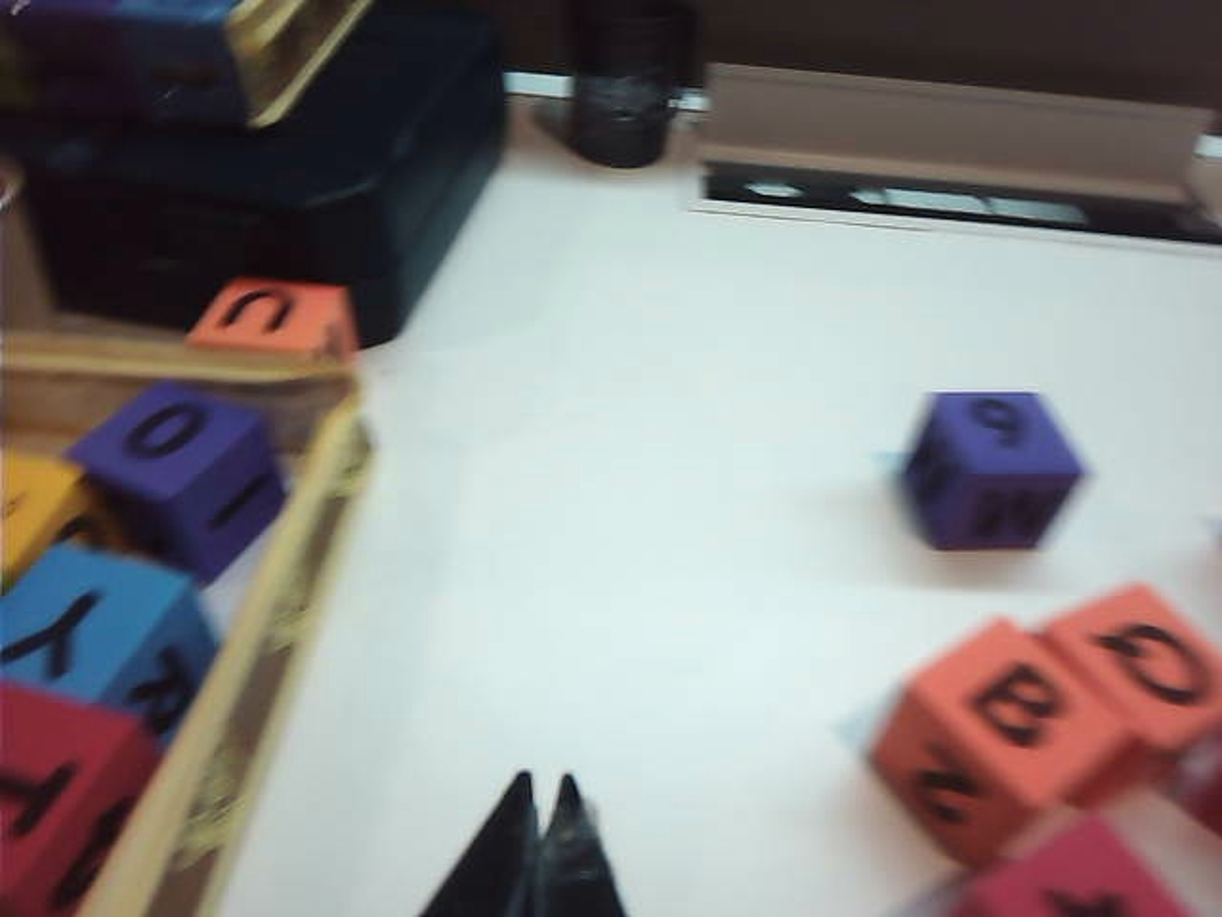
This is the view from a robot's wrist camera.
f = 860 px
To reach the horizontal middle of the picture, the purple cube near 990,472 must slide left.
Vertical direction of the purple cube near 990,472 from the orange foam cube near 1138,654 in the frame: up
the on-screen vertical direction for getting the purple cube near 990,472 to the orange block near 995,736 is down
the way the orange block near 995,736 has to move sideways to be horizontally centred in the shot: left.
With the camera unmoved, the horizontal direction the orange foam cube near 1138,654 must move in to be centred is left.
